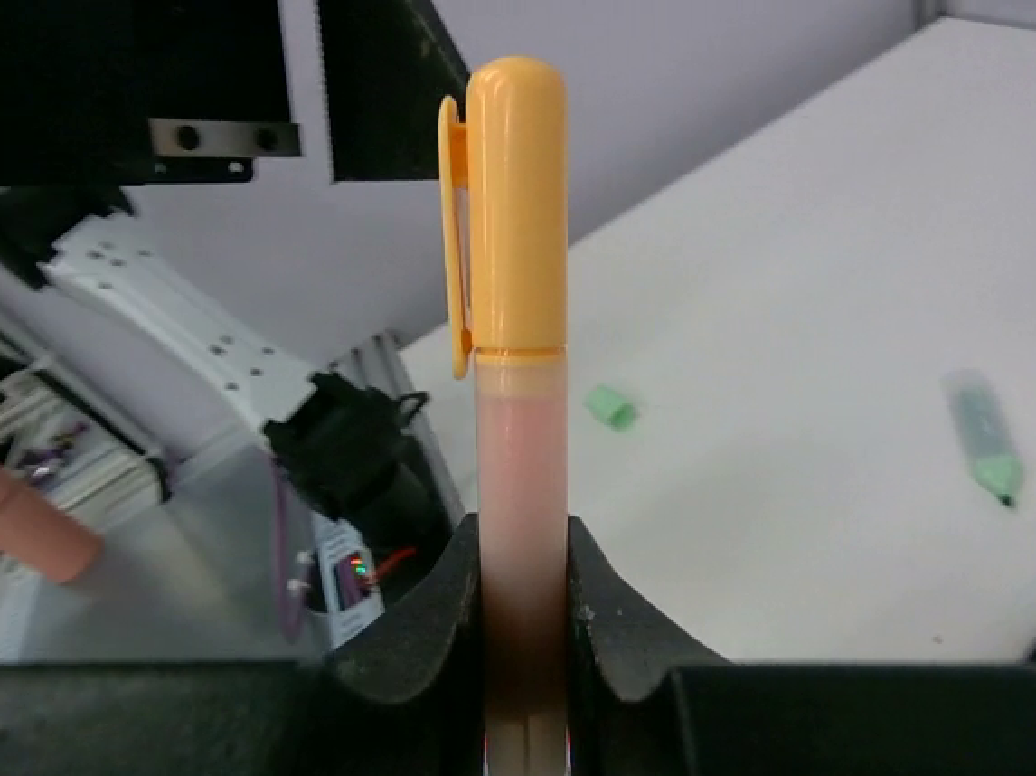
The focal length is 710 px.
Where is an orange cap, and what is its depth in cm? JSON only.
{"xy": [505, 154], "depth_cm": 9.3}
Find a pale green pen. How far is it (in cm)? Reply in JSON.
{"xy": [979, 416], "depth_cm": 42.9}
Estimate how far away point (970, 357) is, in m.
0.467
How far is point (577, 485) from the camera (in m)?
0.537
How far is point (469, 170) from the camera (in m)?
0.097
